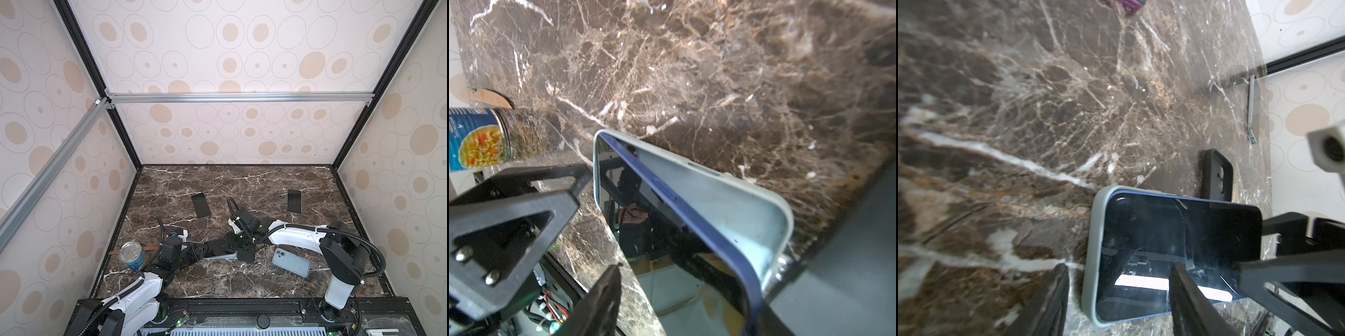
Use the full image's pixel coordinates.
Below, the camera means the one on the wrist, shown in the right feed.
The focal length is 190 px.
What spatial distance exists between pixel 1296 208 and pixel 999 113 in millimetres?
844

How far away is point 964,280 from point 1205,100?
282 millimetres

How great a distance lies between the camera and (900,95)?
0.204 feet

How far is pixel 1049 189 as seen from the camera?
9.7 cm

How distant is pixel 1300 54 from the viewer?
0.66m

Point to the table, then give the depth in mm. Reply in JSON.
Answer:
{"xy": [1026, 116], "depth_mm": 91}

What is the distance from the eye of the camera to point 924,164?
65 mm

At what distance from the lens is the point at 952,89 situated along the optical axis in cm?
7.2

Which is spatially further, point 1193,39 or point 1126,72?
point 1193,39

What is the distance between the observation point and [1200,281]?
13.8 cm

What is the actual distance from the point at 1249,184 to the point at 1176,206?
37.5cm

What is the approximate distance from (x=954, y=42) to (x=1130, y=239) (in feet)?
0.39

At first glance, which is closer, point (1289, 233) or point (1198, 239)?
point (1198, 239)

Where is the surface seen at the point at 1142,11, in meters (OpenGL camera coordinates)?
(0.018, 0.127, -0.163)

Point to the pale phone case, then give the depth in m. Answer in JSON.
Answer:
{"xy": [1094, 247], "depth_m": 0.105}

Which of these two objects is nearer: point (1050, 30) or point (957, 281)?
point (957, 281)

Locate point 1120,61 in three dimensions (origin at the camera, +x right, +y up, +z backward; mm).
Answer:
(-1, 74, -140)

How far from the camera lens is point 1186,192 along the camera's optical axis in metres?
0.20

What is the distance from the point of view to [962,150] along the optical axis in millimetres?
73
